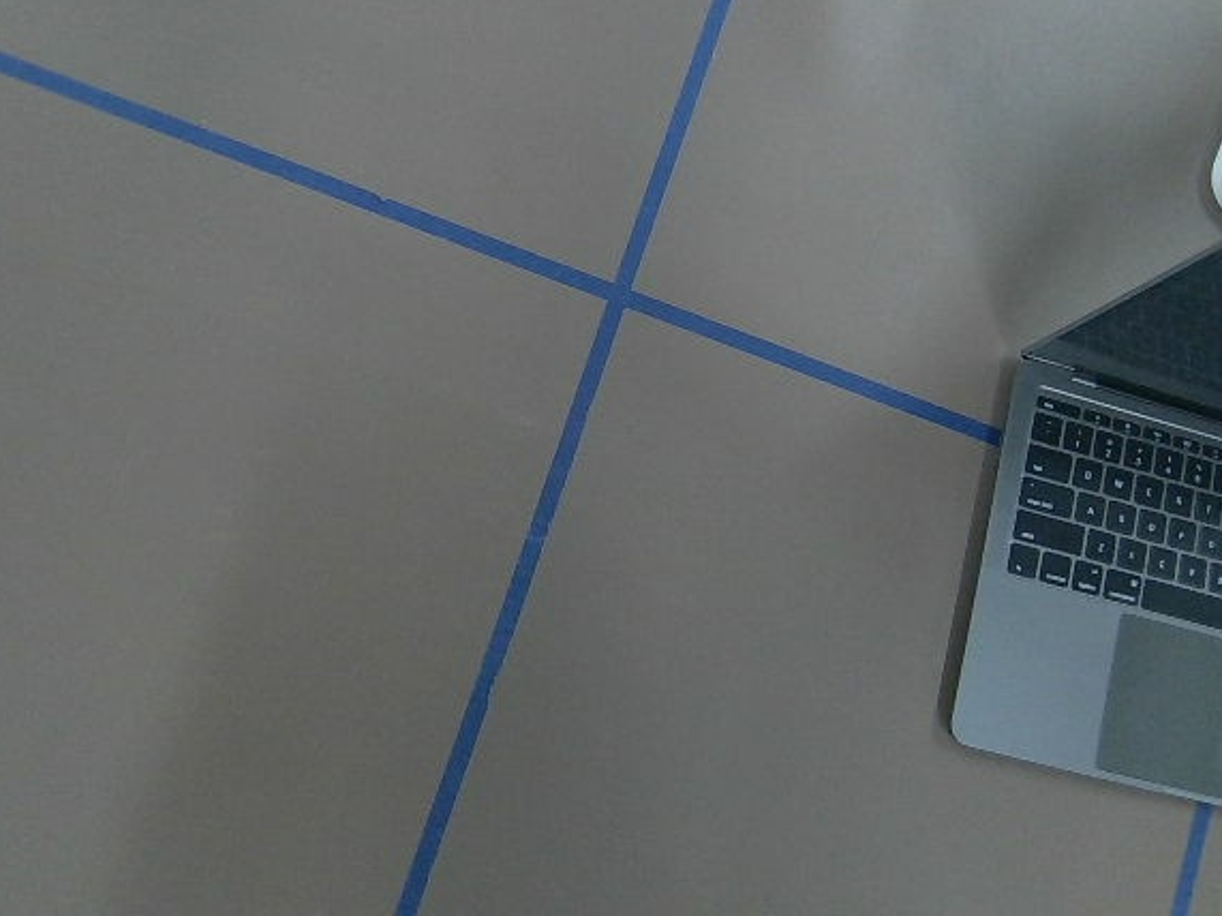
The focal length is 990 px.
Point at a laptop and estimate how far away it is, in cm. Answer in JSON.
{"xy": [1118, 649], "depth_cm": 54.2}
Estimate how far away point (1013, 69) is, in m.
0.582
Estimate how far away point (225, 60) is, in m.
0.513
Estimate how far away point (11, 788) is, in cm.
45.7
